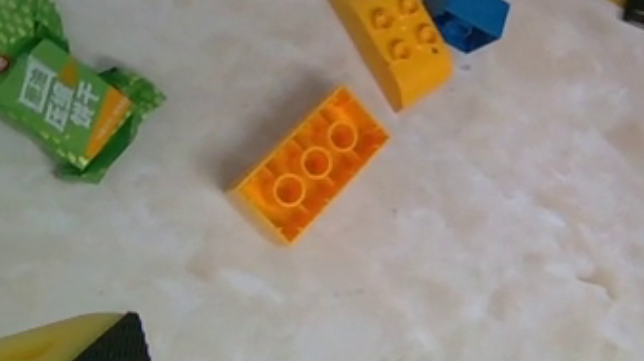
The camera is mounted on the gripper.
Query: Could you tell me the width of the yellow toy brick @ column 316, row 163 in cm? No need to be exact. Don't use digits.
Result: Three centimetres.
